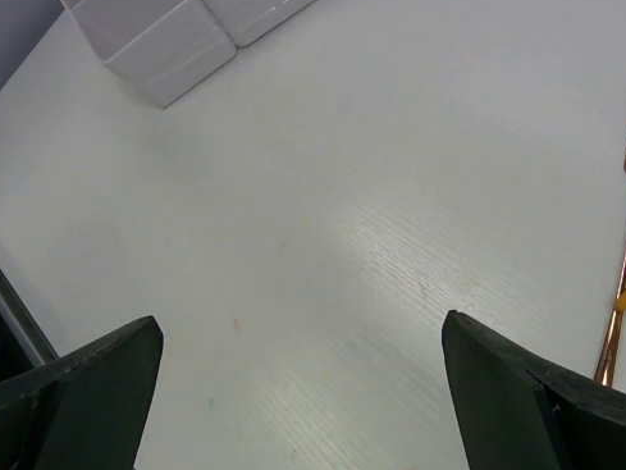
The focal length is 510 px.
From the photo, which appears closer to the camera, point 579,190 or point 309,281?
point 579,190

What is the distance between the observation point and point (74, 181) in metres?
0.471

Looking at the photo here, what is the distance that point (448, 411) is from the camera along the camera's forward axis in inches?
11.13

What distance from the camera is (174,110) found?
452 millimetres

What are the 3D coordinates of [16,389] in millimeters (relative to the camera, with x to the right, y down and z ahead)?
(-53, 28, 89)

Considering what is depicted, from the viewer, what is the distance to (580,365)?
266 mm

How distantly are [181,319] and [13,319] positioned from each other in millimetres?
173

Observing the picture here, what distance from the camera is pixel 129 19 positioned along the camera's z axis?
42.7 centimetres

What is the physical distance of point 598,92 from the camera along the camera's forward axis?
31.4 cm

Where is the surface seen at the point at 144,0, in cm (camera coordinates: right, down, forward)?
(-13.8, -19.2, 42.3)

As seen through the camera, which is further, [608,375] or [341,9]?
[341,9]

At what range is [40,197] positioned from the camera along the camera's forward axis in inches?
18.94

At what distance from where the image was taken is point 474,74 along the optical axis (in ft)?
1.153

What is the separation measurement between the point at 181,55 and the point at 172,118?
0.183 feet

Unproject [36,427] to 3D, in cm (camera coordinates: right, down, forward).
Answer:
(-4.6, 3.2, 8.2)

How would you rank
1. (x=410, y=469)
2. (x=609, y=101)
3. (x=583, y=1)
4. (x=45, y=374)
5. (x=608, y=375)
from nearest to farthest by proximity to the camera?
(x=45, y=374), (x=608, y=375), (x=410, y=469), (x=609, y=101), (x=583, y=1)

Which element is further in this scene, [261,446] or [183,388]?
[183,388]

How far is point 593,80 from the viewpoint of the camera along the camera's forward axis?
31.8cm

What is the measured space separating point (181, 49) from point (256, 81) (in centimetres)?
6.4

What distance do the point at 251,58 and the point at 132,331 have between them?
1.171 feet

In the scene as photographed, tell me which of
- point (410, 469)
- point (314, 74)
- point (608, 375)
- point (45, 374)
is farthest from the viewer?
point (314, 74)

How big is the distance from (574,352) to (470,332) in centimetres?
18.2

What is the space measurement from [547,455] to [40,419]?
0.085m
